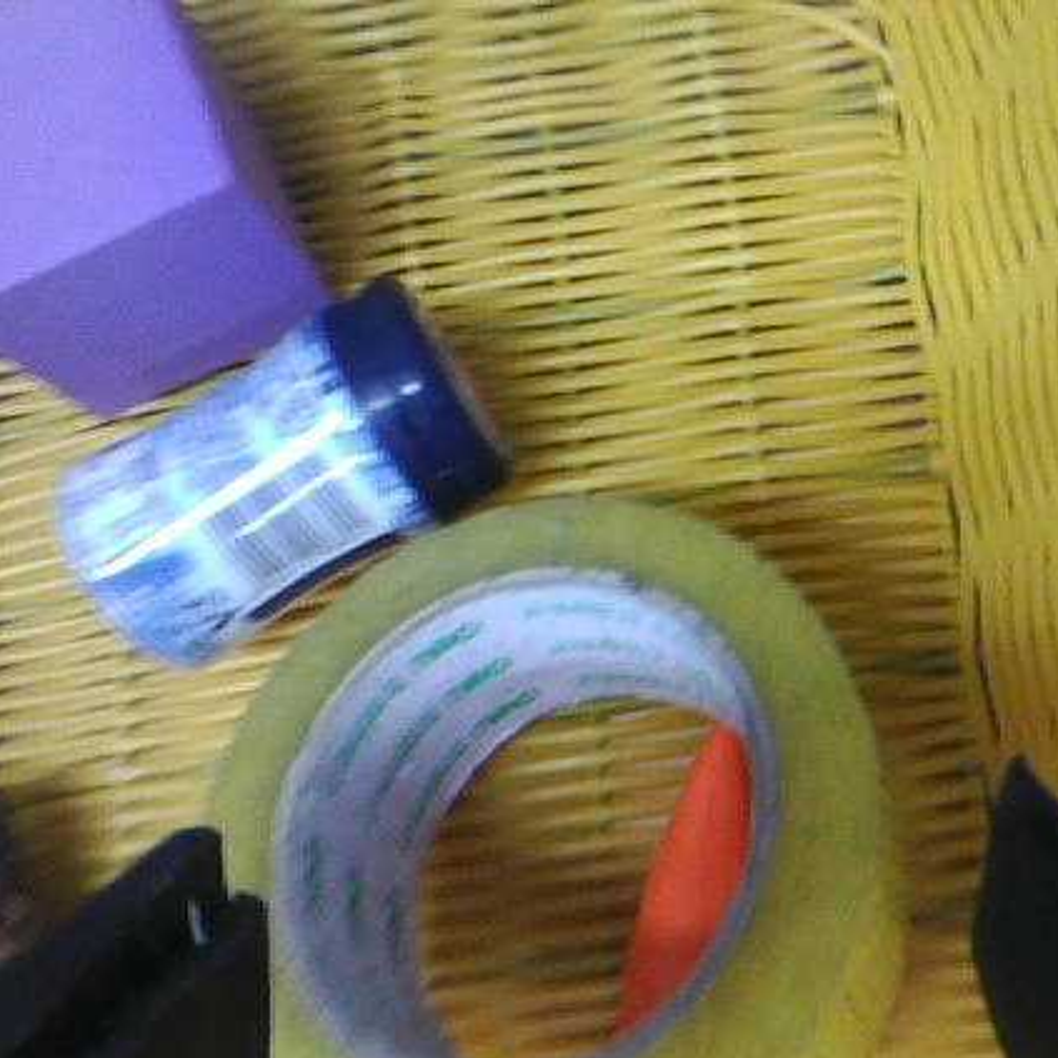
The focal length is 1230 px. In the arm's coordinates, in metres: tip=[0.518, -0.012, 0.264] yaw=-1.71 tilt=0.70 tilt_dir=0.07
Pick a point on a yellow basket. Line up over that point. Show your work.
Yellow basket: at (799, 273)
Going straight down, the gripper lands at: (693, 932)
Offset right in the image ~ 0.023 m
Offset up in the image ~ 0.139 m
Image right, in the arm's axes = (cos(yaw), sin(yaw)) = (cos(-1.71), sin(-1.71)) = (-0.139, -0.990)
Image up, in the arm's axes = (-sin(yaw), cos(yaw)) = (0.990, -0.139)
Move = offset right * image right + offset up * image up = 0.023 * (-0.139, -0.990) + 0.139 * (0.990, -0.139) = (0.134, -0.042) m
New position = tip + move = (0.518, -0.012) + (0.134, -0.042) = (0.652, -0.054) m
Length of the move = sqrt(0.134**2 + (-0.042)**2) = 0.140 m
Lined up before moving (within 0.02 m)? 0.140 >= 0.02, so no
